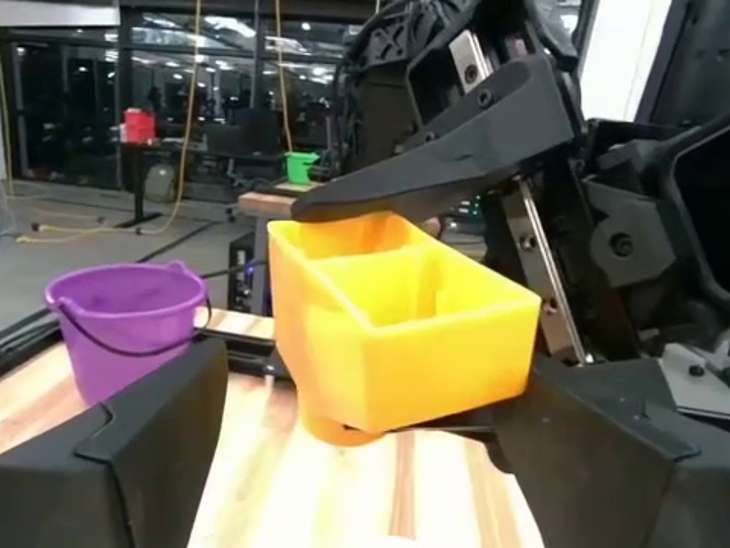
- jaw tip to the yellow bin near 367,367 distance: 0.024 m
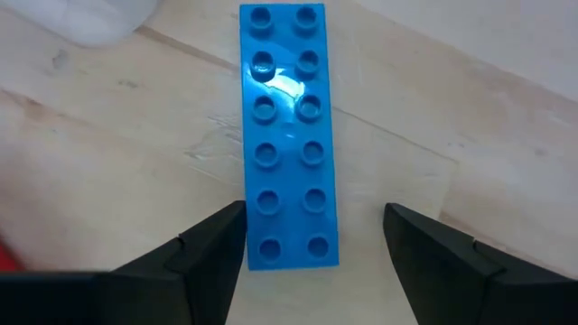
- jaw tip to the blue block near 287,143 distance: 0.030 m
